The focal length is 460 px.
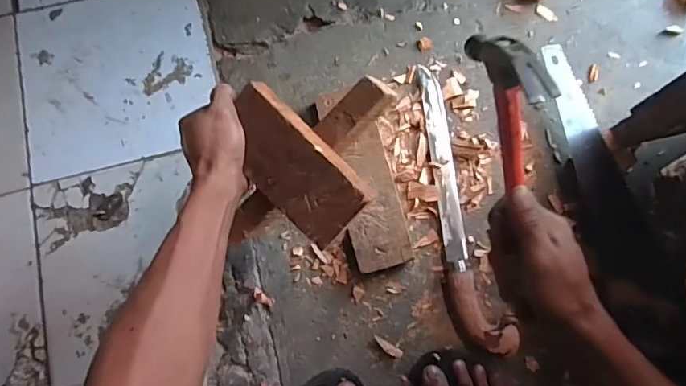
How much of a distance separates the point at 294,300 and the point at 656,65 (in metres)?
0.67

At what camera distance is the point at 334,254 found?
0.67 metres

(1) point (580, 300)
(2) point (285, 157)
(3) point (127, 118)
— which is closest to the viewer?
(1) point (580, 300)

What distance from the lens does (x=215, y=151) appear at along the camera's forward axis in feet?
1.48

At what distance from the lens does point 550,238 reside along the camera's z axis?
14.45 inches

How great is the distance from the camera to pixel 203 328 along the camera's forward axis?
1.278ft

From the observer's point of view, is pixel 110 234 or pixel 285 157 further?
pixel 110 234

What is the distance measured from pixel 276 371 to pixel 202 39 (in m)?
0.52

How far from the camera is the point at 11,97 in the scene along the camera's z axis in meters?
0.71

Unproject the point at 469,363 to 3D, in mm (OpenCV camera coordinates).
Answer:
(170, 229, 626)

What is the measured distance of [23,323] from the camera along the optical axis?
25.39 inches

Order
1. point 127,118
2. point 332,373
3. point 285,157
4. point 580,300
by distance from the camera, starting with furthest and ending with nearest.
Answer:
point 127,118 > point 332,373 > point 285,157 > point 580,300

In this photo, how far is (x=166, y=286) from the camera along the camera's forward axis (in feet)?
1.26

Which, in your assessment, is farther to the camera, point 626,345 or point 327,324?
point 327,324

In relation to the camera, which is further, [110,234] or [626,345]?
[110,234]

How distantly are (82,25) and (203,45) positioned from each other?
194 millimetres

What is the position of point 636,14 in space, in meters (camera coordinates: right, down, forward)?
(0.482, -0.292, 0.739)

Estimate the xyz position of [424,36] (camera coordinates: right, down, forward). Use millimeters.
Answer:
(130, -251, 730)

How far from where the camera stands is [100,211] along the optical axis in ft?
2.22

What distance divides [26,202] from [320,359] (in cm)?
47.6

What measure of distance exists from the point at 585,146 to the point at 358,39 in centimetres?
37.7

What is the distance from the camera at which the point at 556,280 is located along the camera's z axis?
0.36 m
